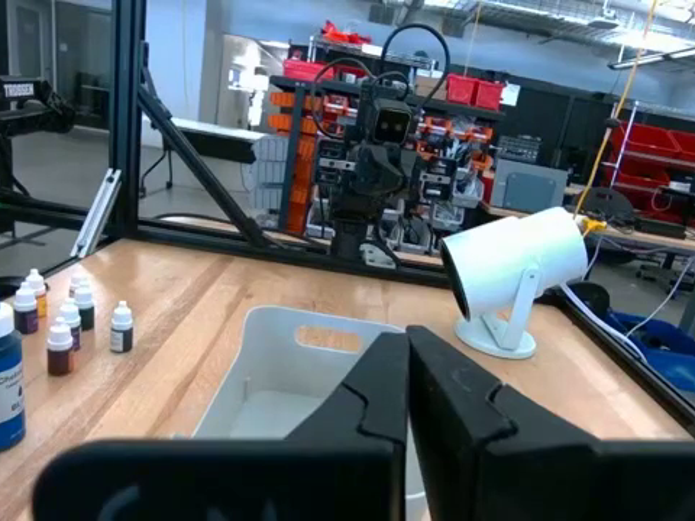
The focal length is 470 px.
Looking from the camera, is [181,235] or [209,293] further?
[181,235]

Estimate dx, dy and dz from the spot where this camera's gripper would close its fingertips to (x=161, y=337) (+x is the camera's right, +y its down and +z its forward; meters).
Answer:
(-0.202, 0.059, 0.370)

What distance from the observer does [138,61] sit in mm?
677

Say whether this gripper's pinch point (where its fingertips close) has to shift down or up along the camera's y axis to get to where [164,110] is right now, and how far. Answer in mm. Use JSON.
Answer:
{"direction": "up", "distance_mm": 240}

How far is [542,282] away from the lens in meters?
0.53

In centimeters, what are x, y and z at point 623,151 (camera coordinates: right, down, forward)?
(227.9, -90.3, 379.6)

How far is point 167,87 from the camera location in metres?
4.59

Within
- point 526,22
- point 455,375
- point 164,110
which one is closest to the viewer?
point 455,375

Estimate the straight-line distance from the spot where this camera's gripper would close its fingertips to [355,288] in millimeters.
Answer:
592

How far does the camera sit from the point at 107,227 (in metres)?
0.73

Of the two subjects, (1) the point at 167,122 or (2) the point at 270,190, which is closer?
(1) the point at 167,122

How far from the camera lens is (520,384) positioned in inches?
19.90

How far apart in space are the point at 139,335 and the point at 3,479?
198mm

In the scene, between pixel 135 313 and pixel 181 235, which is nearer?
pixel 135 313

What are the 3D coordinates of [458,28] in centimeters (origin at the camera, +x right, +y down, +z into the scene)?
(108.0, -226.4, 453.2)

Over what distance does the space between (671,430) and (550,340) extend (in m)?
0.19

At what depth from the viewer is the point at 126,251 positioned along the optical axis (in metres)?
0.70

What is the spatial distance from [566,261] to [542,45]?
4.75 m

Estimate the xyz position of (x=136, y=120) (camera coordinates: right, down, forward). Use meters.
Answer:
(-0.314, -0.208, 0.705)

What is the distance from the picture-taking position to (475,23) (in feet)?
14.57

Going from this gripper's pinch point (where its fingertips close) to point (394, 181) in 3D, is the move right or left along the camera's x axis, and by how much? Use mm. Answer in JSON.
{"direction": "right", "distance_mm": 42}

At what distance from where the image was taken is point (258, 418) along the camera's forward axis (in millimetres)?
379

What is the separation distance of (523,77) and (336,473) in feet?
16.40

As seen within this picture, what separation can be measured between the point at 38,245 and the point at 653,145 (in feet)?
14.92

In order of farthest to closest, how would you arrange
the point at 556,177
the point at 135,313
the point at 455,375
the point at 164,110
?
the point at 556,177, the point at 164,110, the point at 135,313, the point at 455,375

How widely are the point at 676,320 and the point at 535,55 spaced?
9.301 feet

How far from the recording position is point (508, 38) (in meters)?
4.49
